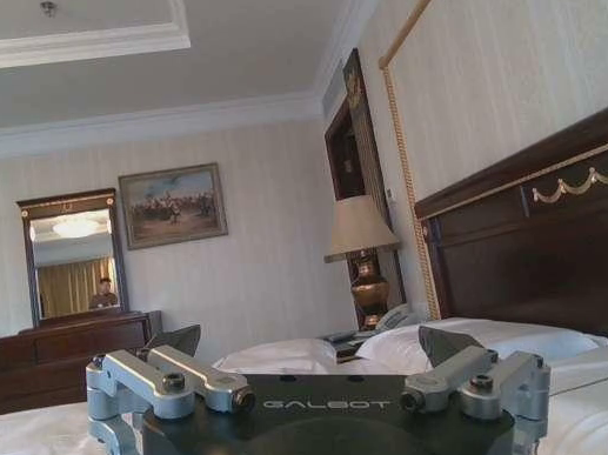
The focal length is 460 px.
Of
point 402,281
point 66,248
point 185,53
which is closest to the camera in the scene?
point 402,281

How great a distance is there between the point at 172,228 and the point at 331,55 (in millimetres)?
1697

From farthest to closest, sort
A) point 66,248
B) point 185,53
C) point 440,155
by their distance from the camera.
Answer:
1. point 66,248
2. point 185,53
3. point 440,155

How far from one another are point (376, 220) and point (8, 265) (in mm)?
2688

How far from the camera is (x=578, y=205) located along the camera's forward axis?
1134 millimetres

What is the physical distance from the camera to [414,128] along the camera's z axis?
2.074 metres

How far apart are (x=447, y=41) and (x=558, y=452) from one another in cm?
145.3

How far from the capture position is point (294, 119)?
3.714 m

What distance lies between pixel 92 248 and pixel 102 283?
0.274 metres

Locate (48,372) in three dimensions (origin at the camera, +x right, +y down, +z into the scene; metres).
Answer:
(-1.604, 0.910, 2.817)

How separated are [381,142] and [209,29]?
46.66 inches

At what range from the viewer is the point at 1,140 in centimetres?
337.1

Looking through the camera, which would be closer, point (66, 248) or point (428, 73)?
point (428, 73)

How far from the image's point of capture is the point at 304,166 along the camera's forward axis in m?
3.670

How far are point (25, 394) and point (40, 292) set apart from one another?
0.759 meters

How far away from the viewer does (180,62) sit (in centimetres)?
291.4

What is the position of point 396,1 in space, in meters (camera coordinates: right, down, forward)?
(0.414, -1.010, 2.065)

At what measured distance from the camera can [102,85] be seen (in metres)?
2.989

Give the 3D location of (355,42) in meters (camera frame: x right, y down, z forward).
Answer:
(0.298, -1.071, 2.674)

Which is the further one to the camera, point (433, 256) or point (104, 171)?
point (104, 171)

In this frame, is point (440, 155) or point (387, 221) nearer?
point (440, 155)

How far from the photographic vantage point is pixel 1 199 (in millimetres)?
3311

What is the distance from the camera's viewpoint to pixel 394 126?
2.281m
